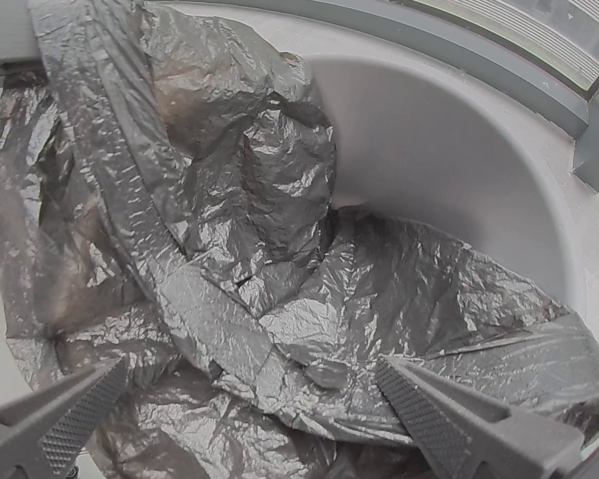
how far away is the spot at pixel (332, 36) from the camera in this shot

45.3 centimeters.

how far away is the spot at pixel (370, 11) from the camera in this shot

40.6 centimeters.

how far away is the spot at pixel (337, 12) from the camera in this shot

43.5 centimeters.

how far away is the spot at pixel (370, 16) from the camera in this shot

40.9 centimeters.

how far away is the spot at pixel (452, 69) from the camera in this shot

40.7 centimeters.

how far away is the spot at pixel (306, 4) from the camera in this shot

44.6 centimeters.

